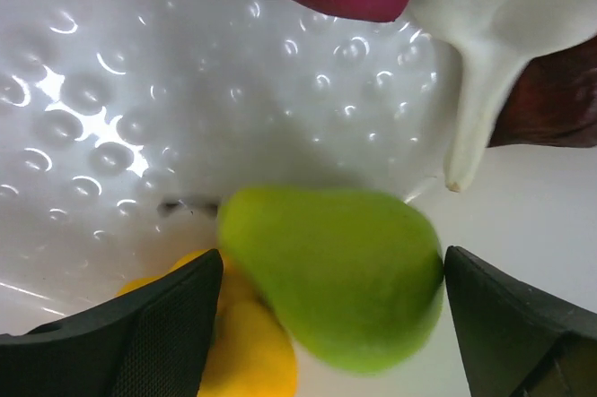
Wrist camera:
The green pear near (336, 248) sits 2.0 centimeters from the gripper's fingertips.
